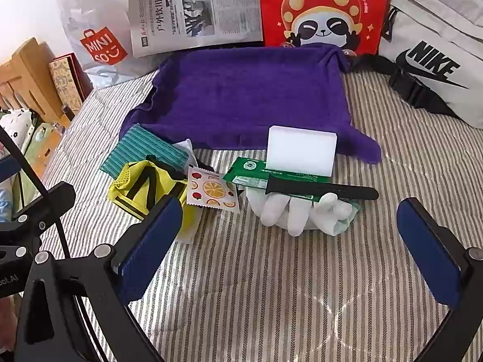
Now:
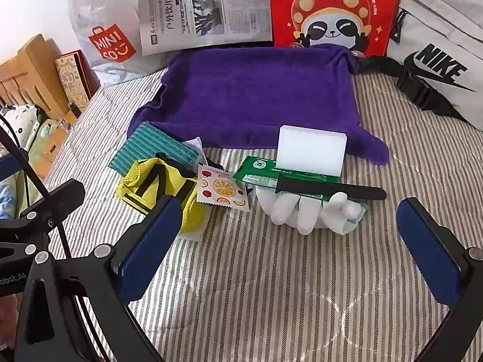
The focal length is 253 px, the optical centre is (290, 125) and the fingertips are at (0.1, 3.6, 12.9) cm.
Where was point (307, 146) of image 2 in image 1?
[297, 146]
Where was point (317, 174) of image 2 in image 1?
[307, 174]
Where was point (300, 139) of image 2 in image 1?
[290, 139]
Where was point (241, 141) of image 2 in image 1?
[231, 142]
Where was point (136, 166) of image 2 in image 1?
[127, 168]
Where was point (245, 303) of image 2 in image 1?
[237, 305]
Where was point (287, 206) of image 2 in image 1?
[277, 207]
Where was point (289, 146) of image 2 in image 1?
[279, 147]
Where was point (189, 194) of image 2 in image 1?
[180, 196]
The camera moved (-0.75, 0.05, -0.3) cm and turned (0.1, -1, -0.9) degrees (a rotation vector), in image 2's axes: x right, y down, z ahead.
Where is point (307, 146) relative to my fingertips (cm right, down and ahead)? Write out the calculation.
Same point in image 1: (297, 146)
Lens distortion: small
With the camera's turn undone = (297, 146) rotated by (-0.1, 1, 0.9) degrees = (301, 147)
Disparity in x = 301 - 307 = -6 px, too small to triangulate
Depth by eye ≈ 30.0 cm
Right of the camera = (x - centre x) × depth / focal length = (307 - 290) × 30.0 / 253 = 2.0 cm
Down from the camera = (y - centre y) × depth / focal length = (146 - 125) × 30.0 / 253 = 2.5 cm
From the fingertips = (right, down, depth) - fingertips = (2.0, 2.5, 30.0) - (0.1, 3.6, 12.9) = (1.9, -1.1, 17.1) cm
Would closing now pinch that exact spot? no
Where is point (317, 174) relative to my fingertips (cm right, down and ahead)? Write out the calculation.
Same point in image 1: (307, 174)
Lens distortion: small
With the camera's turn undone = (307, 174) rotated by (-0.1, 1, 0.9) degrees = (311, 175)
Disparity in x = 311 - 317 = -6 px, too small to triangulate
Depth by eye ≈ 30.5 cm
Right of the camera = (x - centre x) × depth / focal length = (317 - 290) × 30.5 / 253 = 3.3 cm
Down from the camera = (y - centre y) × depth / focal length = (174 - 125) × 30.5 / 253 = 5.9 cm
From the fingertips = (right, down, depth) - fingertips = (3.3, 5.9, 30.5) - (0.1, 3.6, 12.9) = (3.2, 2.3, 17.6) cm
Would closing now pinch that exact spot? no
